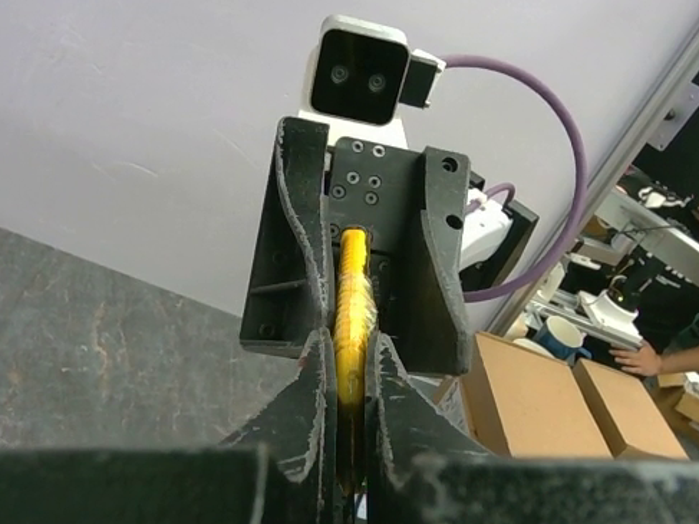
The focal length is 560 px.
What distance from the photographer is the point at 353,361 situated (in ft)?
0.40

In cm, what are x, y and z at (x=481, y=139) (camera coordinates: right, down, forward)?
(20.0, -18.4, 84.9)

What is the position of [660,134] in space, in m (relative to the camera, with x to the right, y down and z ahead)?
(0.531, -0.218, 0.944)

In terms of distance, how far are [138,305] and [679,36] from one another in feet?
2.90

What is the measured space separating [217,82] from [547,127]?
490 millimetres

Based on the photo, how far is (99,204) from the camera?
3.001ft

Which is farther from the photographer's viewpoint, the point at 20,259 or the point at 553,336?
the point at 553,336

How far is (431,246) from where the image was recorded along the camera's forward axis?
210 millimetres

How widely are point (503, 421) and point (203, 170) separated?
578mm

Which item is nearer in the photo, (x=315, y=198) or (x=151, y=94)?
(x=315, y=198)

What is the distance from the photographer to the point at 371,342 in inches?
5.20

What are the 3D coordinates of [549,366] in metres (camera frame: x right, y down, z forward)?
(0.326, 0.171, 0.908)

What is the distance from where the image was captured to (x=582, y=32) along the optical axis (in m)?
0.77

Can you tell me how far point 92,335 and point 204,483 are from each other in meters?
0.85

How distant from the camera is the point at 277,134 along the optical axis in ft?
0.78

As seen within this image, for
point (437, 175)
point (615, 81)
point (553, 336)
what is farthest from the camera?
point (553, 336)

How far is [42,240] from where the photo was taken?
0.94 meters

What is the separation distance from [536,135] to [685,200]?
1.050 feet

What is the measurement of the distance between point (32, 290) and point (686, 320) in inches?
63.73

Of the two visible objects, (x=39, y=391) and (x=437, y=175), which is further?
(x=39, y=391)

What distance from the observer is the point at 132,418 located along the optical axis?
713 mm

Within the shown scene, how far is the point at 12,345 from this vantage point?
72.9 cm

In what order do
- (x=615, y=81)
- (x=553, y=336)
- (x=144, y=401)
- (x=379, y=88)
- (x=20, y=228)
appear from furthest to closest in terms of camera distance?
(x=553, y=336) > (x=20, y=228) > (x=615, y=81) > (x=144, y=401) > (x=379, y=88)
